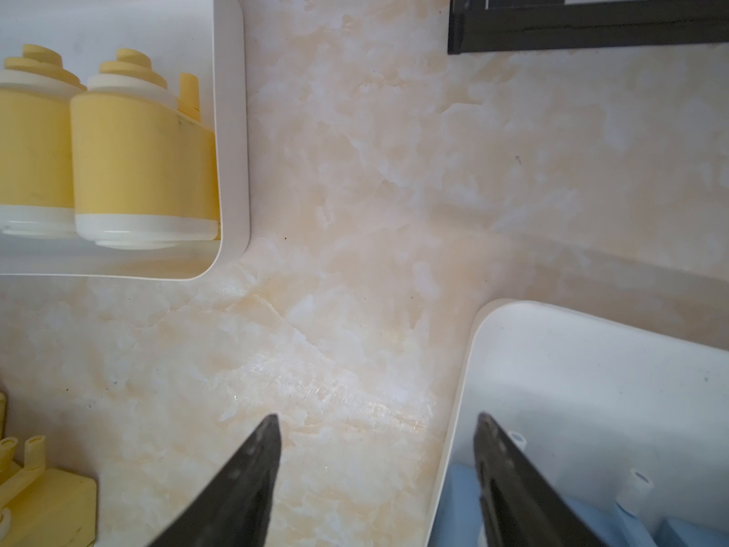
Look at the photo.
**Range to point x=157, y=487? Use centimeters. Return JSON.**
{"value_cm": 25.5}

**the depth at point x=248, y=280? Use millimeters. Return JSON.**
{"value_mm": 224}

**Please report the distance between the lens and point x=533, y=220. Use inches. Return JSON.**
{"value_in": 7.3}

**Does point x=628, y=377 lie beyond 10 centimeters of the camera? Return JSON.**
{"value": true}

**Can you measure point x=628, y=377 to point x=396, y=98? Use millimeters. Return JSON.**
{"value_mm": 217}

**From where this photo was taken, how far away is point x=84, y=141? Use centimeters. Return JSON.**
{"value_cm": 13.7}

